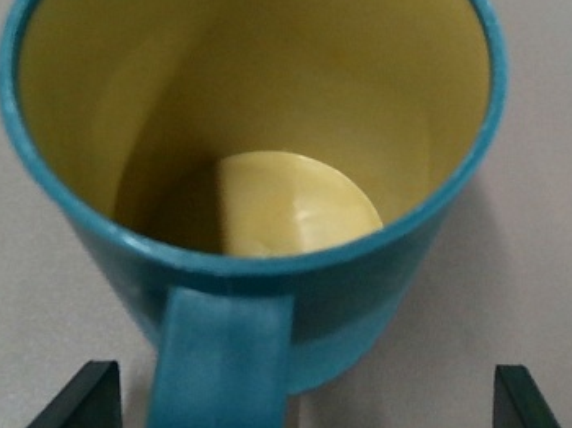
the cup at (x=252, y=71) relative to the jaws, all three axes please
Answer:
left: 0.6 inches / up: 3.1 inches / forward: 0.2 inches
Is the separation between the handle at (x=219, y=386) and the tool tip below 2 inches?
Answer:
no
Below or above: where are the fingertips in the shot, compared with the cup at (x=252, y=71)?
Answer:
below
